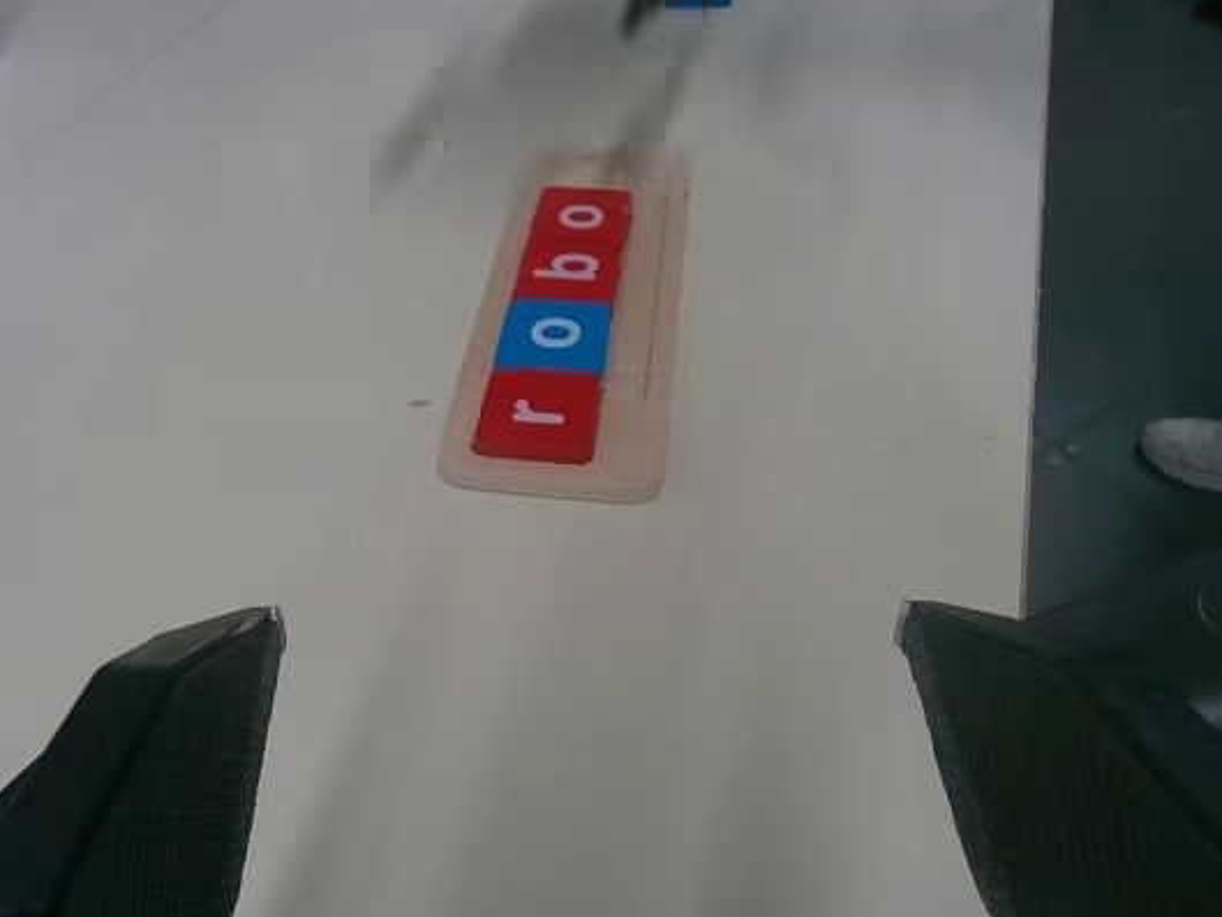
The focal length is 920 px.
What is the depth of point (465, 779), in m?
0.194
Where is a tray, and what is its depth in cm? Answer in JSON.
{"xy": [650, 292], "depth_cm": 28.4}
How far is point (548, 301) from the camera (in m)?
0.283
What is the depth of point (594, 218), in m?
0.307
